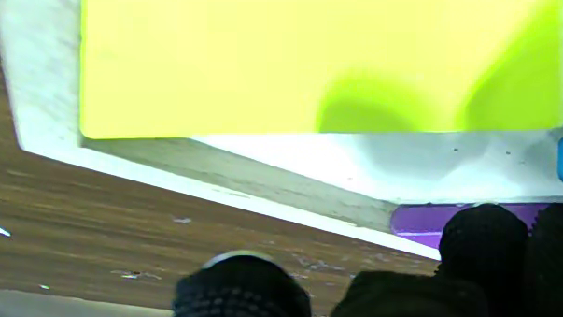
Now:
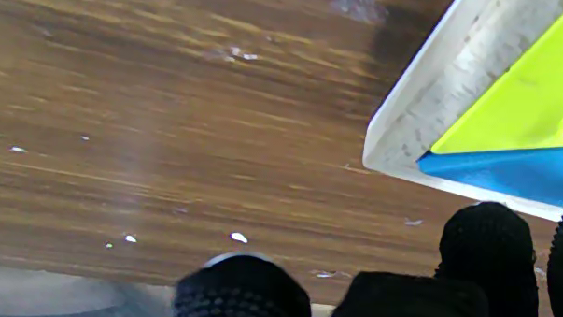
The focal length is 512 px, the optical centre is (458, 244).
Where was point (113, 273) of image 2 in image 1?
out of view
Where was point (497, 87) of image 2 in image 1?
[86, 60]
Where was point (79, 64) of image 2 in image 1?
out of view
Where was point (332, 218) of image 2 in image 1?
[87, 212]
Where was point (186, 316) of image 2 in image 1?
on the gripper
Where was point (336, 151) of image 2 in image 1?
hidden
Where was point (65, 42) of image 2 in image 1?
out of view
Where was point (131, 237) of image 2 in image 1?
out of view
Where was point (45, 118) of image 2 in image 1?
out of view
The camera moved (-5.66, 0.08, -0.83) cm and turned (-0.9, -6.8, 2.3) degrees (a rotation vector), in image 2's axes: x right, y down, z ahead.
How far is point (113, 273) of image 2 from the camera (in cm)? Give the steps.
In image 1: out of view, so can't triangulate
Estimated depth ≈ 28.6 cm
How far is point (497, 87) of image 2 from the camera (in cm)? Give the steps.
In image 1: (86, 60)
Lens distortion: small
Corrected for the turn = (86, 60) rotated by (0.9, 6.8, -2.3) degrees = (164, 78)
Parallax in x = 164 − 497 = -333 px
Pixels from centre = 164 − 458 = -294 px
Depth = (focal length × move right − pixels from centre × move ahead) / parallax = (512 × (-5.66) − (-294) × (-0.83)) / (-333) = (-2897.92 − 244.02) / (-333) = -3141.94 / (-333) = 9.4 cm
